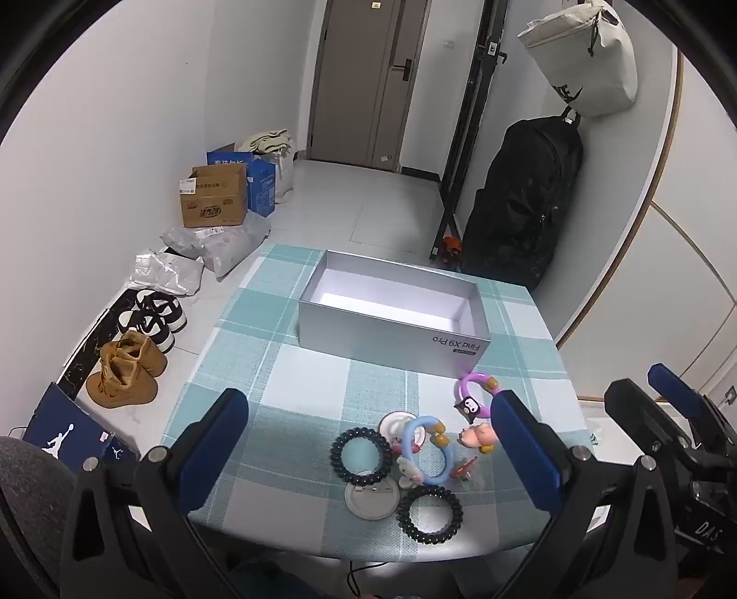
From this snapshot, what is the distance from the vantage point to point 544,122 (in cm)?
41.7

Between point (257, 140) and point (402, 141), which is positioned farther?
point (402, 141)

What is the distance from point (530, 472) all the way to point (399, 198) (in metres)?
1.965

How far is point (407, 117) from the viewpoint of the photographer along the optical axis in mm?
1972

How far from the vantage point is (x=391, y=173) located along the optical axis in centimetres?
232.8

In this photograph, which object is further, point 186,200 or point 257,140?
point 257,140

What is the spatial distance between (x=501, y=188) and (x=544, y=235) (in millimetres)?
136

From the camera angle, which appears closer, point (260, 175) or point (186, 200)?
point (186, 200)

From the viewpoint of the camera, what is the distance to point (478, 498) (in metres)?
0.189

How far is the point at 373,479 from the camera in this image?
189 millimetres

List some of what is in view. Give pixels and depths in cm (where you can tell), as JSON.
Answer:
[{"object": "open grey box", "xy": [392, 330], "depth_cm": 25.1}, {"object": "black backpack", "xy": [521, 198], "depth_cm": 46.8}, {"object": "round badge", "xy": [371, 500], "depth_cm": 18.2}, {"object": "purple ring", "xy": [477, 390]}, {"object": "blue ring", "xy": [426, 449]}, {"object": "checked tablecloth", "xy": [286, 378], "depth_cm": 25.5}]

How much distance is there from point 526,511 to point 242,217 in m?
1.205

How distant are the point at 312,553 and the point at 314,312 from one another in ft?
0.662

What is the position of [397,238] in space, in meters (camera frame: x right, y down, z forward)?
(0.147, -0.376, 1.385)

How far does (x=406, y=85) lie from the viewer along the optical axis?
5.807ft

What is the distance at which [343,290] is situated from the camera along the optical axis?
34.7 centimetres

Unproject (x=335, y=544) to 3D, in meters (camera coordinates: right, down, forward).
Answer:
(-0.024, 0.165, 0.152)

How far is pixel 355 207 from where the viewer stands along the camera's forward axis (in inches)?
63.22
